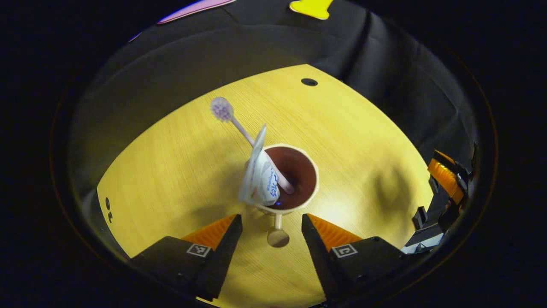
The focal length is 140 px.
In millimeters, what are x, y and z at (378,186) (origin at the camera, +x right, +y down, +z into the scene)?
(224, 69, 218)

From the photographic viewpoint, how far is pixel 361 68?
0.387 m

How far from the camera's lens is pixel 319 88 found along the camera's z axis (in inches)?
14.34

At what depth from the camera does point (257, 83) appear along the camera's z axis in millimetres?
356

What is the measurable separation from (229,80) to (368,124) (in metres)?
0.423

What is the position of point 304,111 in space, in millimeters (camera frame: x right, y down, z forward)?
(79, -127, 311)

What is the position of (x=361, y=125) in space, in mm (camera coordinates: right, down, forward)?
(234, -93, 296)

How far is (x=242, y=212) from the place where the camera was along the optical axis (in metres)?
0.204

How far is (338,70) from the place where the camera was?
0.499 metres

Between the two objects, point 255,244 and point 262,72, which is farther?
point 262,72

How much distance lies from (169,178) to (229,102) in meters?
0.252

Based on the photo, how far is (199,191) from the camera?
8.47 inches

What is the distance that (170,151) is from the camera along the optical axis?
0.250 meters

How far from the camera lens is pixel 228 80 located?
33.1 cm

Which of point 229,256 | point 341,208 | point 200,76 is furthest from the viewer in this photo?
point 200,76

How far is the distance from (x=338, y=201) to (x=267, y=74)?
45.9 centimetres

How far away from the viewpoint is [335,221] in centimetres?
19.5

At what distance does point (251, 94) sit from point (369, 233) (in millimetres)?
455

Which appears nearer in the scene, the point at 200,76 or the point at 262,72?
the point at 200,76

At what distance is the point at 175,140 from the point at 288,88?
1.116 feet

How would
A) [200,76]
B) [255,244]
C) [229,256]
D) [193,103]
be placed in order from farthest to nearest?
[193,103]
[200,76]
[255,244]
[229,256]

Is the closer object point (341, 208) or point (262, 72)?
point (341, 208)

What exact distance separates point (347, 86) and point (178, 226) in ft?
2.193
